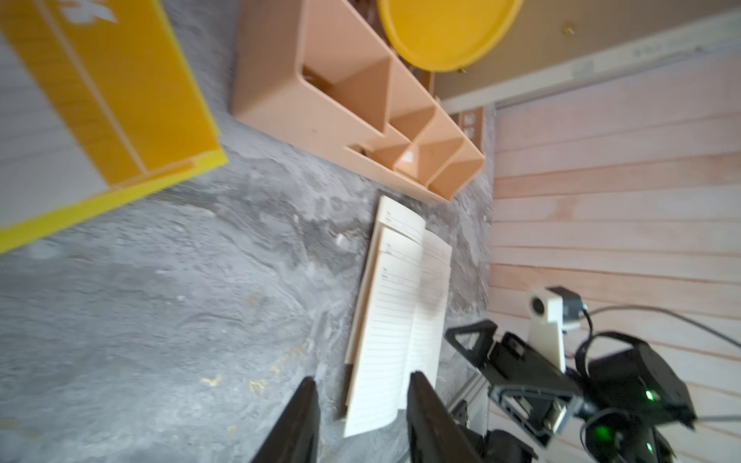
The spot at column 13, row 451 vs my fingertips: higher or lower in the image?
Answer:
lower
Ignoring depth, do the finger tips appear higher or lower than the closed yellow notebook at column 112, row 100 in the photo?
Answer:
lower
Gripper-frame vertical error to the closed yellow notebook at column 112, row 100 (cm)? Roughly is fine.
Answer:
9 up
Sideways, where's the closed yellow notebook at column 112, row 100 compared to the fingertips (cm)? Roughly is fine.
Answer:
12 left
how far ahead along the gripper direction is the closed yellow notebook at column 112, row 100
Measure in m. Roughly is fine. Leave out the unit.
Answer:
0.08
